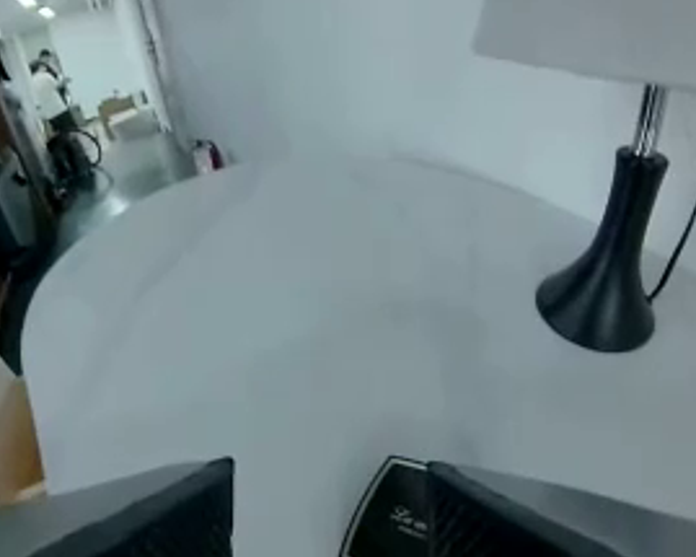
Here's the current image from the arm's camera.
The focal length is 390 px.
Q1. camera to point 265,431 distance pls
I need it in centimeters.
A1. 24.3 cm

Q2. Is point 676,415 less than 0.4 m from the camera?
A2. yes

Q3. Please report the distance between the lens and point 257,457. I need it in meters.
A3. 0.229 m

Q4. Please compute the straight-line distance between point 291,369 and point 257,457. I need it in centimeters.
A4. 7.3 cm

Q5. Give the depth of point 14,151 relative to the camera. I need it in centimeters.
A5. 199.4 cm

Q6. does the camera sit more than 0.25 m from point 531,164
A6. yes

